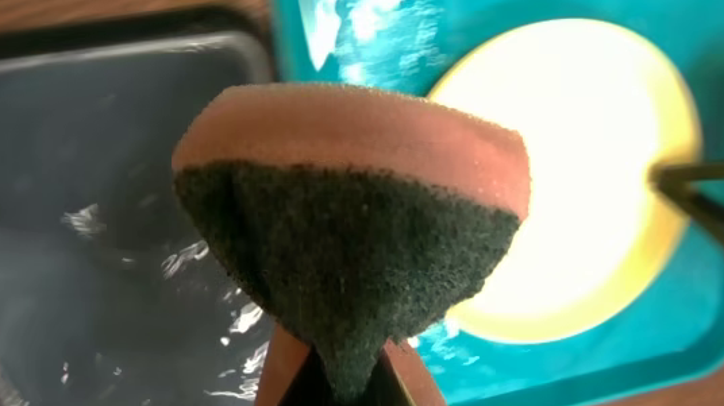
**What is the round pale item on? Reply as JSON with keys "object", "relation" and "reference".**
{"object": "round pale item", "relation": "on", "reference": "blue tray"}

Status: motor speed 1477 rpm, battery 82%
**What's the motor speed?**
The motor speed is 1477 rpm.

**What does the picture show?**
A gripper holds a pinched orange and dark green sponge above a black tray and a blue tray with a round pale item on it.

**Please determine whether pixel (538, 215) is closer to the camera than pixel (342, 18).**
No.

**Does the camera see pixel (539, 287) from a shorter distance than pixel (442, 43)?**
No.

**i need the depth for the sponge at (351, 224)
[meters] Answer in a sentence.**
Along the camera's viewing axis, the sponge at (351, 224) is 0.064 m out.

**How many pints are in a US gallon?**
8 pints

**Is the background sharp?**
No, it's blurry

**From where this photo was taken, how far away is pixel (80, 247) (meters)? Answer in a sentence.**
Pixel (80, 247) appears at a camera distance of 0.221 m.

